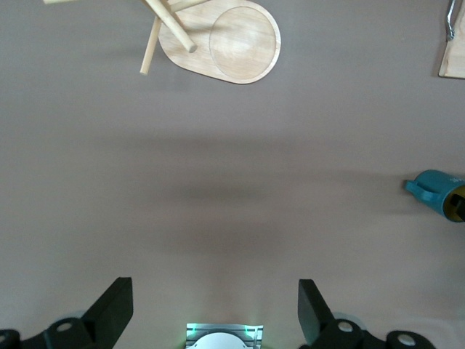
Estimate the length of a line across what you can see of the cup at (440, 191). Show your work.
True size ≈ 7.7 cm
Edges: (430, 207), (451, 175)
Size in the image = √((451 − 430)² + (207 − 175)²) = 38 px
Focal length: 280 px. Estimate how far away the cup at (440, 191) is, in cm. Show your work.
Distance from the camera = focal length × true size / size in the image = 280 × 7.7 / 38 = 56.7 cm
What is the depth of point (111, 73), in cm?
51.2
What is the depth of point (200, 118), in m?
0.54
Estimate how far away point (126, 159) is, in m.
0.56
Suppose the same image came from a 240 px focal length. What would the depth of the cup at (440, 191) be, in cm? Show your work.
Distance from the camera = focal length × true size / size in the image = 240 × 7.7 / 38 = 48.6 cm
